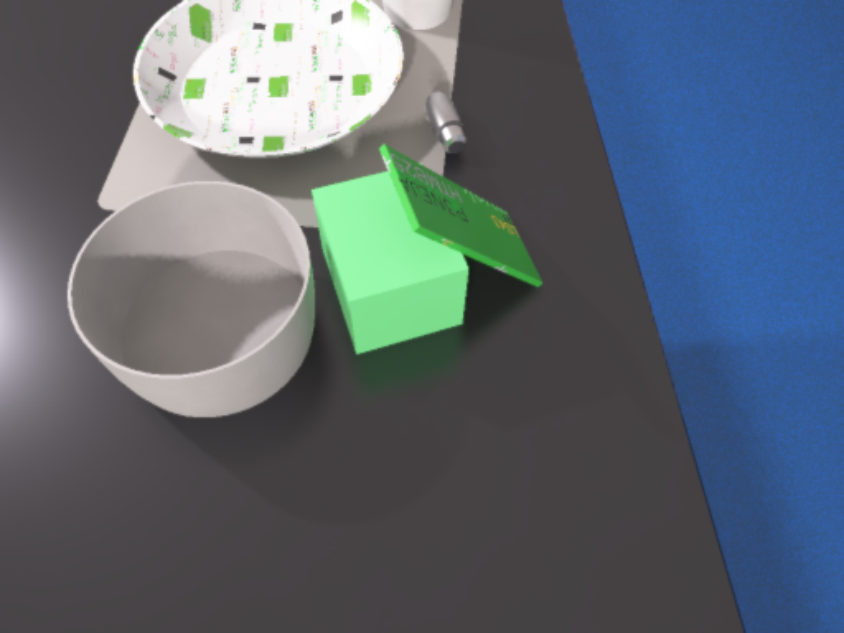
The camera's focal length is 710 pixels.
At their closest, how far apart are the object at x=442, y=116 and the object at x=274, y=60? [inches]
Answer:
0.9
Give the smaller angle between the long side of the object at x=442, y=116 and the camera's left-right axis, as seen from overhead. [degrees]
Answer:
73
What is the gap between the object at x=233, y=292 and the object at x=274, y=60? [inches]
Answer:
2.0
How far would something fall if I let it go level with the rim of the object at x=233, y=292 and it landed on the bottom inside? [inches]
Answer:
2.2
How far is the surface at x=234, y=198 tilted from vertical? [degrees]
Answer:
1
